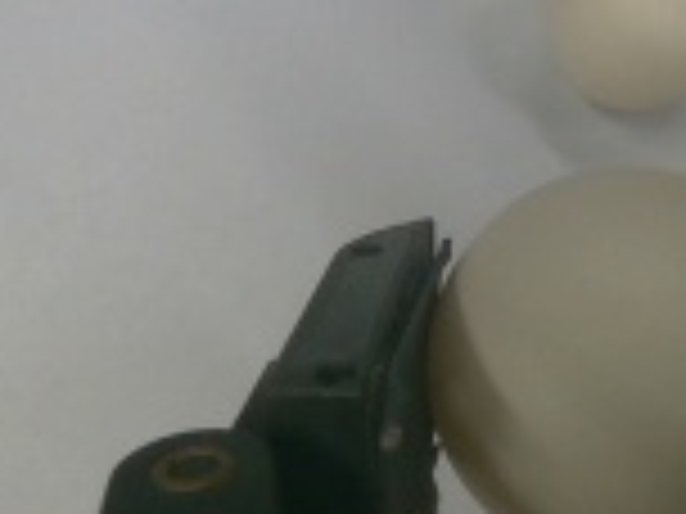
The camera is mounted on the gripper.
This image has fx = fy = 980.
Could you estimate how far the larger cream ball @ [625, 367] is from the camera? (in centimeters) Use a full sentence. Seen from the camera, the larger cream ball @ [625, 367] lies at a depth of 8.3 cm.
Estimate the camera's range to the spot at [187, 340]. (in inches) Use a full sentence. From where the picture was taken, the spot at [187, 340] is about 9.0 in away.
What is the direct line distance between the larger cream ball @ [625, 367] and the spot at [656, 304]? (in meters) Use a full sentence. Measured in 3D, the distance from the larger cream ball @ [625, 367] to the spot at [656, 304] is 0.006 m.
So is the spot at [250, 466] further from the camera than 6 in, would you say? nope
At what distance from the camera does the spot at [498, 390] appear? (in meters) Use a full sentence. From the lens, the spot at [498, 390] is about 0.088 m away.
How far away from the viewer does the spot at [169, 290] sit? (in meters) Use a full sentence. Along the camera's viewing axis, the spot at [169, 290] is 0.232 m out.
